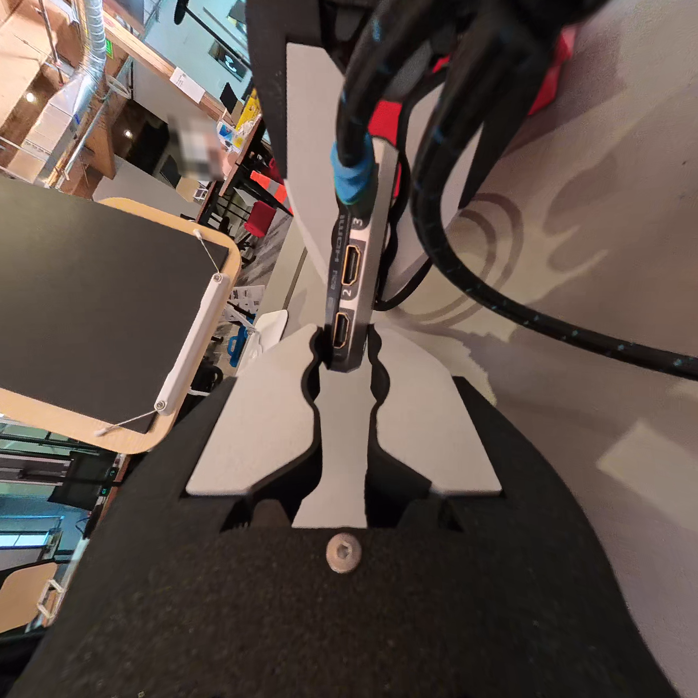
distance from camera to pixel (4, 138)? Use a full sentence. Pixel (4, 138) is at a depth of 403.8 cm.
I'd like the distance from the camera to pixel (232, 244). Use a full sentence. The range from the camera to pixel (232, 244) is 45.4 cm.
Say the depth of pixel (565, 193). Use a full sentence. From where the picture was taken, pixel (565, 193) is about 20.0 cm away.
Give the depth of pixel (53, 374) relative to the camera. Use a full sentence. The range from the camera to pixel (53, 374) is 39.2 cm.
